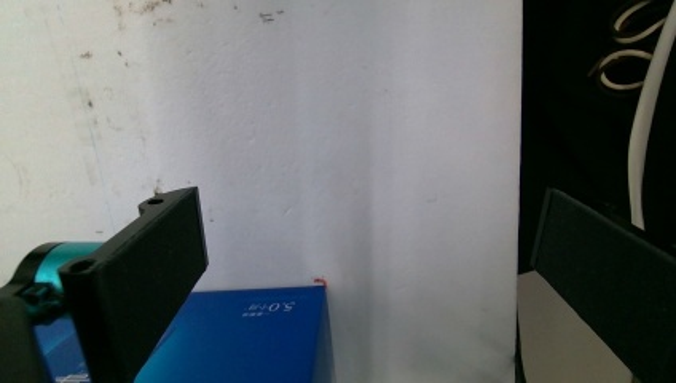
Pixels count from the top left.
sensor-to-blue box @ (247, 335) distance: 208mm
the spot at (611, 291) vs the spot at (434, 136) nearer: The spot at (611, 291)
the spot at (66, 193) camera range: 252mm
